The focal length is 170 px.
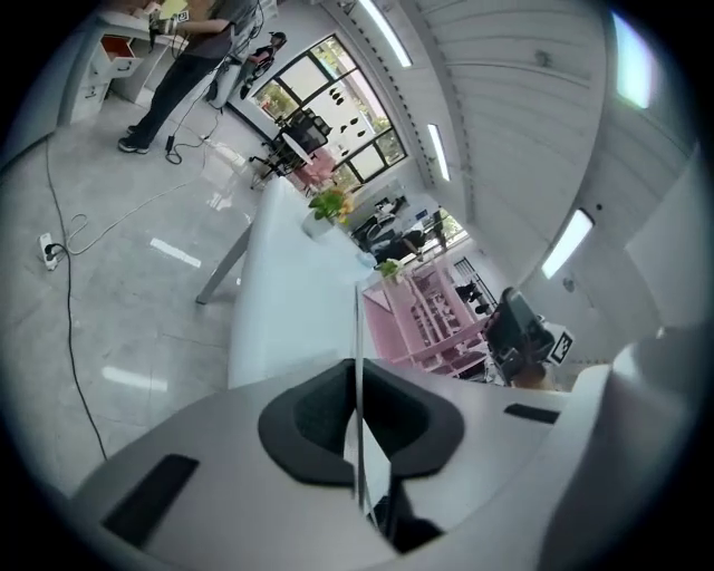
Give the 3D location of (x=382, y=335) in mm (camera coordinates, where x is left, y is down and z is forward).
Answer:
(-73, 149, 449)

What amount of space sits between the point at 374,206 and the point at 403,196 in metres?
0.93

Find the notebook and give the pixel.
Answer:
[358, 335]

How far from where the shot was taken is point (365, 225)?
4.29 meters

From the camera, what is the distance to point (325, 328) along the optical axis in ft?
1.02

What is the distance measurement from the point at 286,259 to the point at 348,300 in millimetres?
205

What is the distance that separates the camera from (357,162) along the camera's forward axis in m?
4.14

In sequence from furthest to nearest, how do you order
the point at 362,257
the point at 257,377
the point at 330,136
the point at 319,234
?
the point at 330,136, the point at 362,257, the point at 319,234, the point at 257,377

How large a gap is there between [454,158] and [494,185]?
0.97 meters

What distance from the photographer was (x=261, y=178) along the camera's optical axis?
194.5 cm

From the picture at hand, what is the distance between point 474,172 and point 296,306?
383.1 centimetres

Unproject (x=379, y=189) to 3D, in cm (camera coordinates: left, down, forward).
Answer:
(-65.6, -252.8, 420.8)

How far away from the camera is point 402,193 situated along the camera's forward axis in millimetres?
4400

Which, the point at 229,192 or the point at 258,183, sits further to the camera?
the point at 258,183

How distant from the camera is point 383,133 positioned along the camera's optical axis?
11.778 feet

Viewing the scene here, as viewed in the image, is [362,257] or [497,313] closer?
[497,313]

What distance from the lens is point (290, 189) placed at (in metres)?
0.50

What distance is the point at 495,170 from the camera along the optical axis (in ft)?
6.18
